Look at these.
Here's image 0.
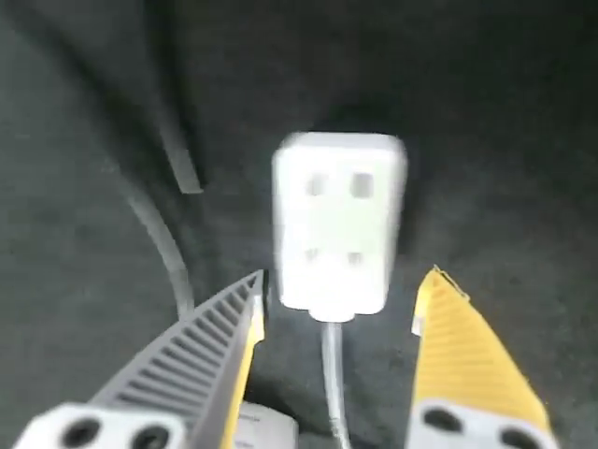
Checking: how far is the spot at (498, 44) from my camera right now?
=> 0.11 metres.
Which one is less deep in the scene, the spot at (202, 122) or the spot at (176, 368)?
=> The spot at (176, 368).
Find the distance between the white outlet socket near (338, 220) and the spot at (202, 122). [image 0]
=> 0.05 metres.
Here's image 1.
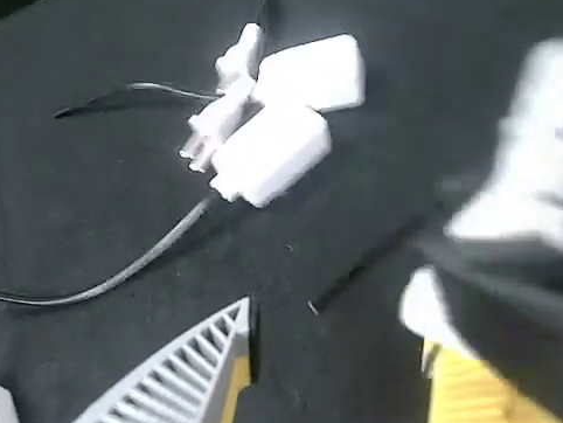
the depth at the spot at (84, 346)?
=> 0.24 metres.
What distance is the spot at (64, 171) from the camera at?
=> 0.31 metres.
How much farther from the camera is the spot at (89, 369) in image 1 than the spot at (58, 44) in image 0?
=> 0.10 metres.
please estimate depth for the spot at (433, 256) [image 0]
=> 0.13 metres.
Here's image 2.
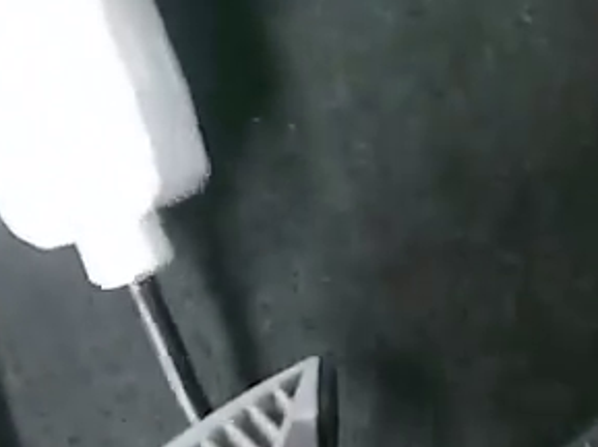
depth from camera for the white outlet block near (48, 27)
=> 0.11 metres.
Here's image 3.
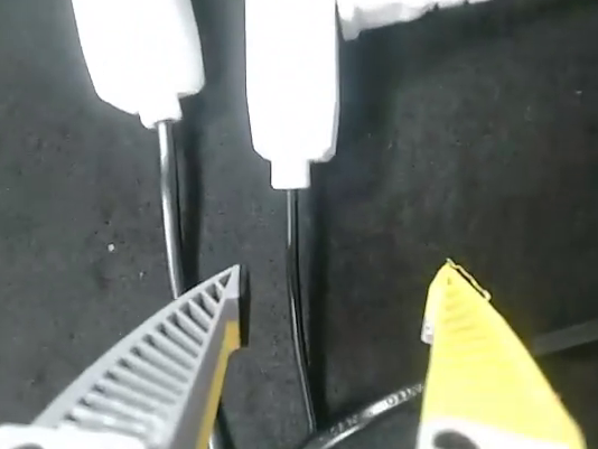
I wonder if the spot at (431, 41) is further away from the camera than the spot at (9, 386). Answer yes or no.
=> No.
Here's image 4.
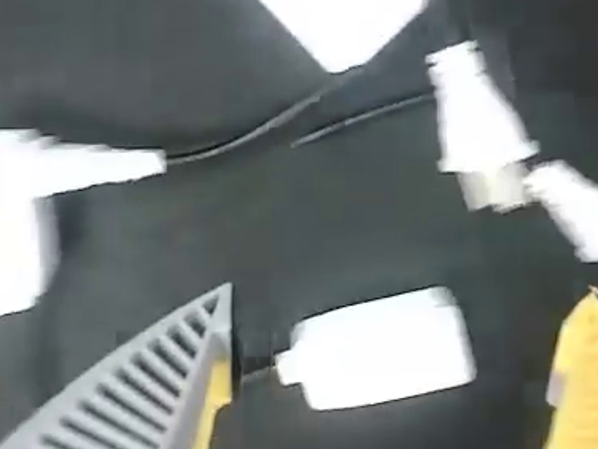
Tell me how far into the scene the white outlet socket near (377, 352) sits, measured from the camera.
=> 0.25 metres.
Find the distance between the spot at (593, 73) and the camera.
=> 0.23 metres.
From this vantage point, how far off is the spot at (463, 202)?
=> 0.24 metres.
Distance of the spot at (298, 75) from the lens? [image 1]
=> 0.28 metres.
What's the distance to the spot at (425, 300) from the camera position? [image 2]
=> 0.13 metres.
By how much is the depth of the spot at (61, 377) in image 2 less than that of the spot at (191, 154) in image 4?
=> 0.09 metres.
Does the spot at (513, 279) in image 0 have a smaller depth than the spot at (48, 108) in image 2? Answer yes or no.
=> No.
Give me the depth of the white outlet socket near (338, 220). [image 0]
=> 0.11 metres.
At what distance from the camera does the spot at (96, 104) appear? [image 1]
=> 0.33 metres.
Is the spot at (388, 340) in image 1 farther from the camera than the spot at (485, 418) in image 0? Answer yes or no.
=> Yes.
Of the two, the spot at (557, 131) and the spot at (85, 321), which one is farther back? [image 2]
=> The spot at (85, 321).
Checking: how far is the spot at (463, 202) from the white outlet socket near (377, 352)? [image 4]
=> 0.06 metres.
